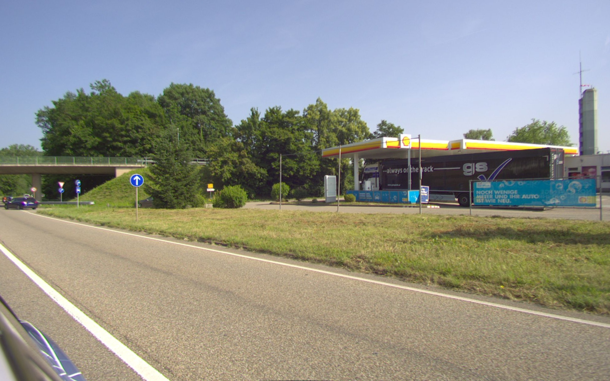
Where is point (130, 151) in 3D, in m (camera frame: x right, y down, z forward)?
(-30.53, -6.60, 57.09)

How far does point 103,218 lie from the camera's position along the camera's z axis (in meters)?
19.0

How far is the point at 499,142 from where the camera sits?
3192cm

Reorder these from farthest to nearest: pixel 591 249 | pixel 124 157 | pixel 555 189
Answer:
pixel 124 157
pixel 555 189
pixel 591 249

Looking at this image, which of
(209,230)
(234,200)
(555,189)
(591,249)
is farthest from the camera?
(234,200)

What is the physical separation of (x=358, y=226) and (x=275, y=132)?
3657 centimetres

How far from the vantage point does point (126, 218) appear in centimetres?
1853

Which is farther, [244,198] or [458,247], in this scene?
[244,198]

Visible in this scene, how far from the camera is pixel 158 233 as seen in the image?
12.3 metres

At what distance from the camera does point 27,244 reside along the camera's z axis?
33.2ft

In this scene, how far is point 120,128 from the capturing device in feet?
183

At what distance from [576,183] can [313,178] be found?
43009 mm

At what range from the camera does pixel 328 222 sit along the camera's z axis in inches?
500

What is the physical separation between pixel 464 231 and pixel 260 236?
19.4 ft

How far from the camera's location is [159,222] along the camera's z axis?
49.7 feet

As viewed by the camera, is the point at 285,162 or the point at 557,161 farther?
the point at 285,162

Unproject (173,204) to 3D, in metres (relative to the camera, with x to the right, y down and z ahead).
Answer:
(-10.83, 1.24, 27.15)

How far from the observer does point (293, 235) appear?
9831mm

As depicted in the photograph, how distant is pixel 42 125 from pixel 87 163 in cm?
3417

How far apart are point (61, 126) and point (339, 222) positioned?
243 ft

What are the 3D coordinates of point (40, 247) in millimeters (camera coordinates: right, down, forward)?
(-7797, 1696, 9518)

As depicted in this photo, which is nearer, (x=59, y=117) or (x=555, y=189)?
(x=555, y=189)

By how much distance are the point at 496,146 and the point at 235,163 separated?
1290 inches
